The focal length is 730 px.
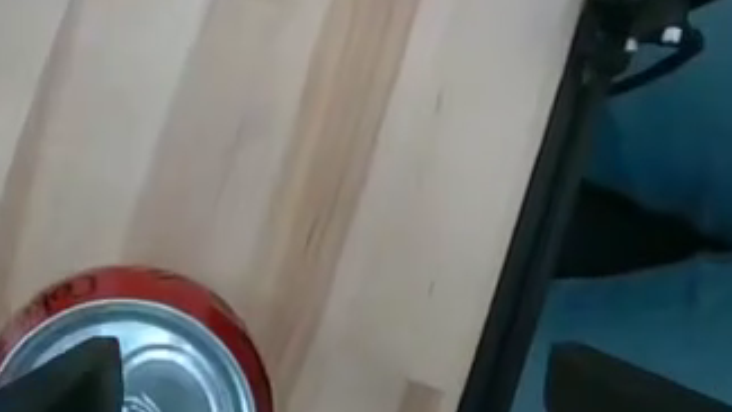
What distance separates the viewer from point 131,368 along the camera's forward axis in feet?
0.46

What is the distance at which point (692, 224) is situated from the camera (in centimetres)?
60.2

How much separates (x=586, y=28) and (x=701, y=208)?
333 mm

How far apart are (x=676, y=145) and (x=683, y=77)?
0.159ft

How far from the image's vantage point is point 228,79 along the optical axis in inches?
10.59

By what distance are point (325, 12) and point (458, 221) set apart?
96 mm

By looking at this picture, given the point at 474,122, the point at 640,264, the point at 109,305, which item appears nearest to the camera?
the point at 109,305

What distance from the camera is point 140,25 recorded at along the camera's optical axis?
0.26 metres

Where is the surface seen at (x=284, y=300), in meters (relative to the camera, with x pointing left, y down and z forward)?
(0.031, 0.036, 0.272)

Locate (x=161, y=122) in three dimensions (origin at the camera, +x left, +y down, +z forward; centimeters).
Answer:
(7.5, -3.0, 26.1)

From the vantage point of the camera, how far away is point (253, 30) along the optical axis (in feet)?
0.89

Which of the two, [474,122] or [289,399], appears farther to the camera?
[474,122]

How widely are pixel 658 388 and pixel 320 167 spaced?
7.77 inches

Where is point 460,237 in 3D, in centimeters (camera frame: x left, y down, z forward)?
(-3.6, 1.3, 29.4)

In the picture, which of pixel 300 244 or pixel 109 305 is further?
pixel 300 244

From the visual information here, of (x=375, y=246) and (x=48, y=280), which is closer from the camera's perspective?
(x=48, y=280)

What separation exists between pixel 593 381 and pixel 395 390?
19.4cm

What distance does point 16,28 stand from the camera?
0.25 m

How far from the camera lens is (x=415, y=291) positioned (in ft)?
0.94

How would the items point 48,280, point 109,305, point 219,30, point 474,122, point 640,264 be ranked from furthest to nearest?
point 640,264 → point 474,122 → point 219,30 → point 48,280 → point 109,305

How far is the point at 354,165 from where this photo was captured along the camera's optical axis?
0.925 ft

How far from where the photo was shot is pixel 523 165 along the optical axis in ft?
0.99

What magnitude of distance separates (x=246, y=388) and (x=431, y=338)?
0.496 ft
